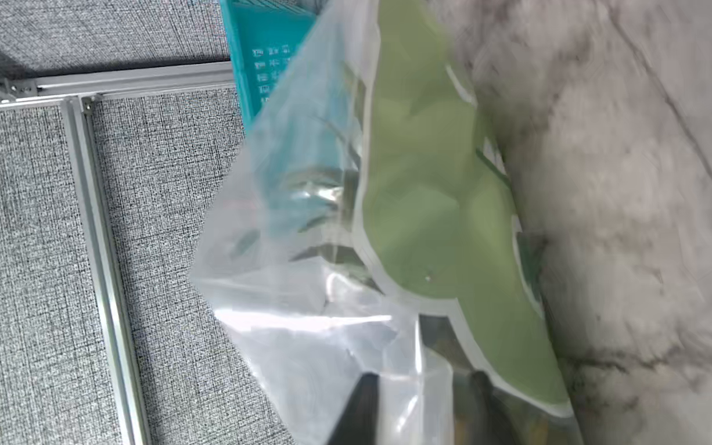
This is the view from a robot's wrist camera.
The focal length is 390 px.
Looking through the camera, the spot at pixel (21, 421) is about 79.7 centimetres away.
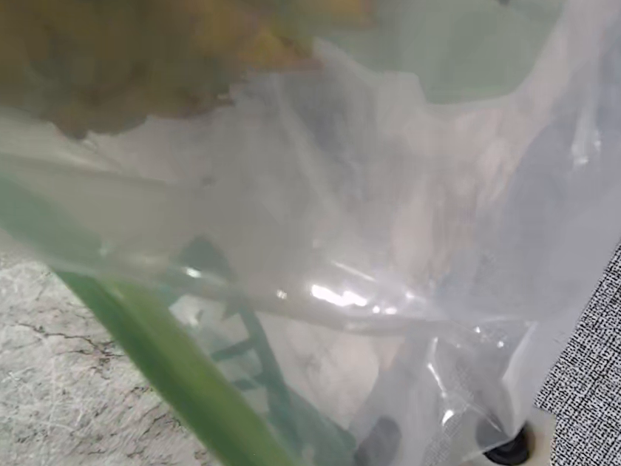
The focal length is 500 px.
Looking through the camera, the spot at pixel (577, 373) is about 52.8 centimetres away.
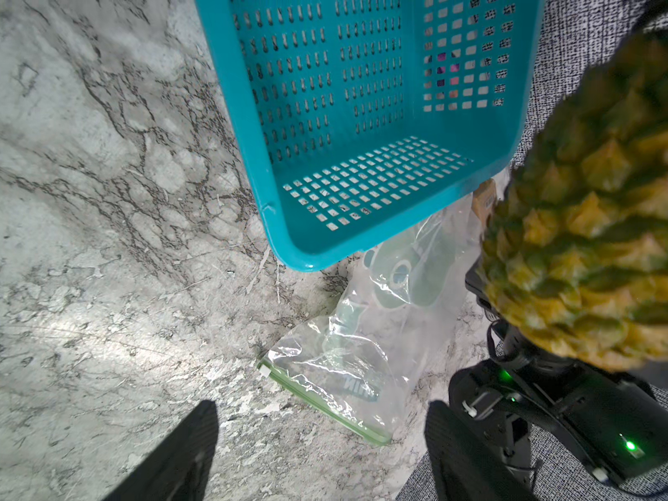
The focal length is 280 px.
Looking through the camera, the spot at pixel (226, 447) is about 32.8 centimetres away.
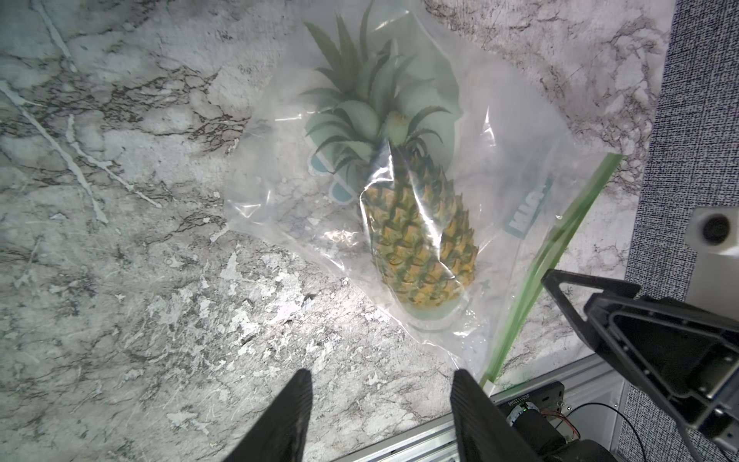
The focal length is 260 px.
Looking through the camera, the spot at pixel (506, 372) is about 40.9 centimetres away.
